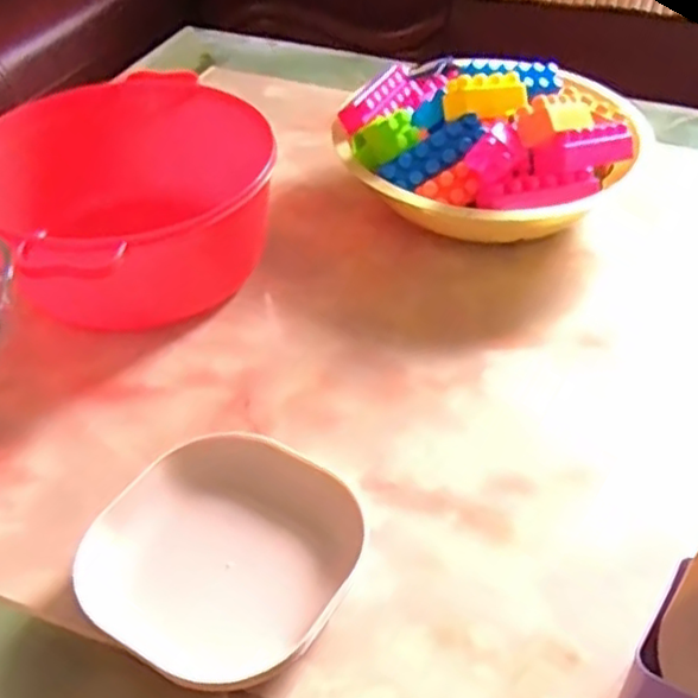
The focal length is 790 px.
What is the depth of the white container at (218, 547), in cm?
41.5
